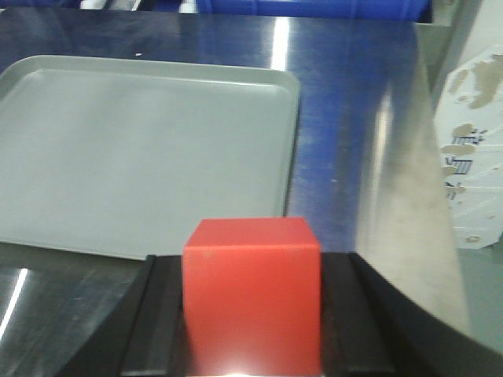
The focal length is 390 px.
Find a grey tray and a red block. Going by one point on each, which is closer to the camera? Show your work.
Grey tray: pixel (141, 149), depth ≈ 36.1 cm
Red block: pixel (251, 294), depth ≈ 9.3 cm
Depths: 9.3 < 36.1
Closer to the camera: red block
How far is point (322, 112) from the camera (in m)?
0.38
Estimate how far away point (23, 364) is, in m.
0.25
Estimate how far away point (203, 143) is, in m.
0.36
